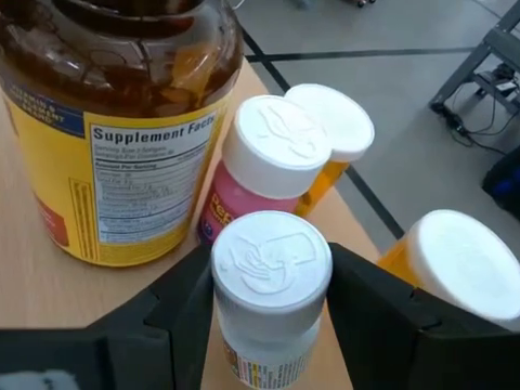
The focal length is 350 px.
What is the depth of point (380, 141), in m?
2.00
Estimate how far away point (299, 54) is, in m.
2.31
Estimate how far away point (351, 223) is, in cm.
21.6
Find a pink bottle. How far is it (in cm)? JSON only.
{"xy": [277, 147], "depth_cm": 12.4}
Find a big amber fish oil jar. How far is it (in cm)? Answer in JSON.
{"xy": [118, 68], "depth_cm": 8.2}
